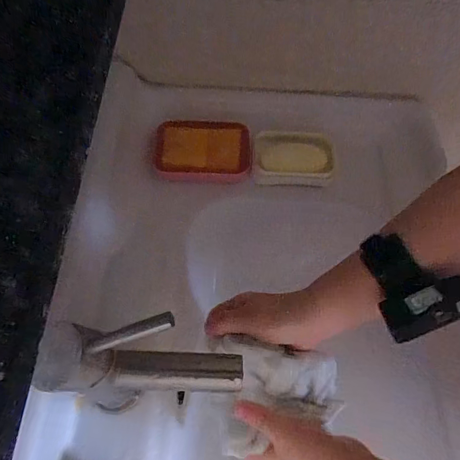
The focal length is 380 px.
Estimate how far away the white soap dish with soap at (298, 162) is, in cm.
54.2
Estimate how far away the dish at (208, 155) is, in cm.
52.3
